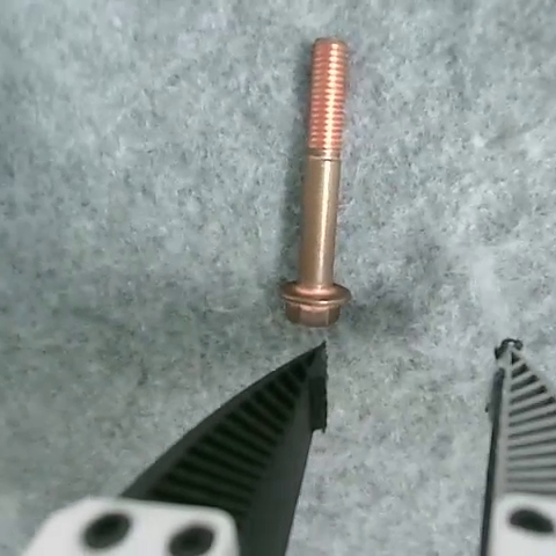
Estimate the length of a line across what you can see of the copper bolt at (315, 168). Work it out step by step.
Physical size ~ 7.4 cm
Edges: (315, 42), (315, 326)
Apparent size = 326 - 42 = 284 px
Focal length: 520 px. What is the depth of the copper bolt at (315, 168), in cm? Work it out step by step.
Depth = focal length * physical size / apparent size = 520 * 7.4 / 284 = 13.5 cm
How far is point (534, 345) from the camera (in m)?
0.15
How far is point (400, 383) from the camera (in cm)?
16.1
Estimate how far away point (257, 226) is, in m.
0.15
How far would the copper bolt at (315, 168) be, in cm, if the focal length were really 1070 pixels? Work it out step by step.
Depth = focal length * physical size / apparent size = 1070 * 7.4 / 284 = 27.9 cm
